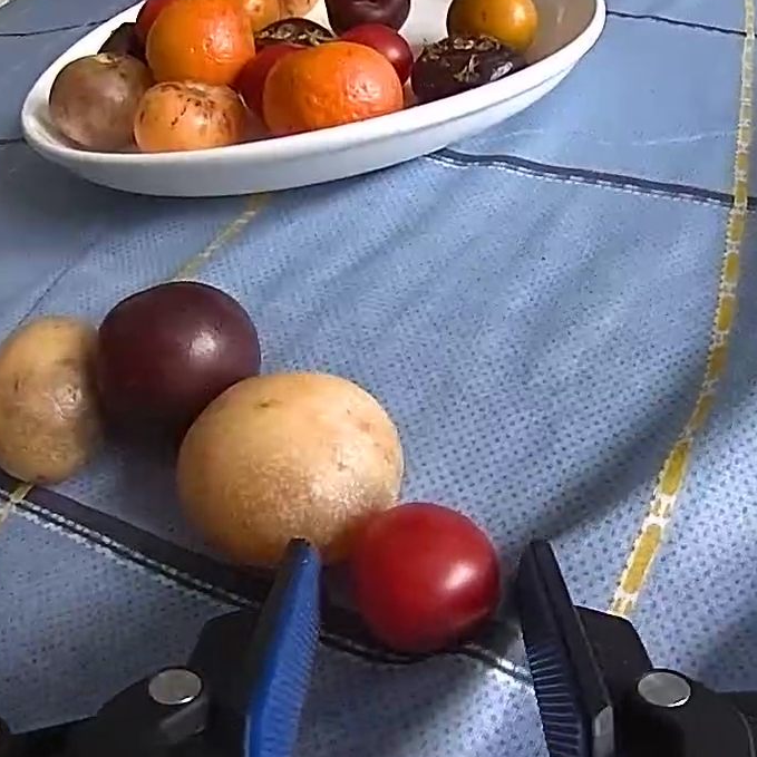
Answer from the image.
Input: Would the orange fruit at 340,80 take up less of the picture if it were relocated to the round red fruit at 420,563's position?
A) yes B) no
Output: B) no
Input: With view-space z negative in front of the camera, would the orange fruit at 340,80 or the round red fruit at 420,563 have a z of greater magnitude? Select the round red fruit at 420,563 or the orange fruit at 340,80.
A) the orange fruit B) the round red fruit
Output: A) the orange fruit
